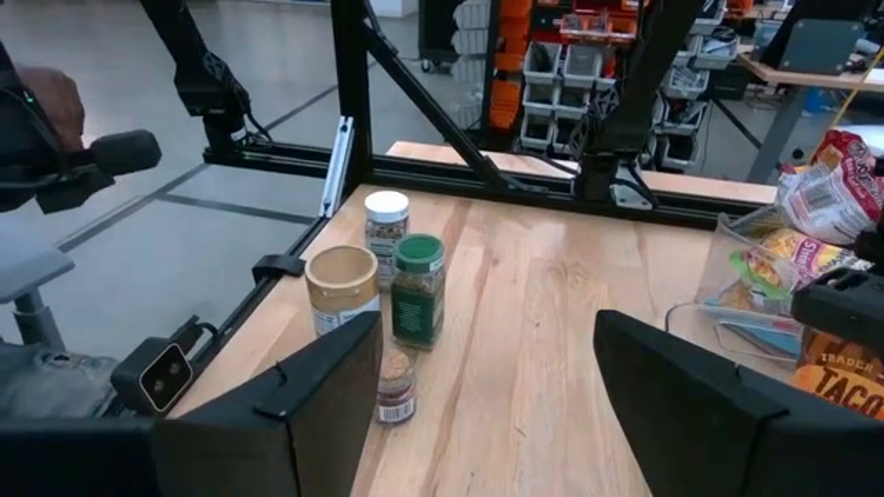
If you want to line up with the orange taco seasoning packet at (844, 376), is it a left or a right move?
Right
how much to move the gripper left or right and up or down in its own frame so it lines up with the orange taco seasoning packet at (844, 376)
0.233 m to the right and 0.111 m down
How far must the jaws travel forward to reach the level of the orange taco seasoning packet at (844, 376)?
About 0.130 m
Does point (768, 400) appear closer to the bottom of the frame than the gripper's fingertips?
Yes
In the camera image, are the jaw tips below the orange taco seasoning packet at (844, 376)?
No
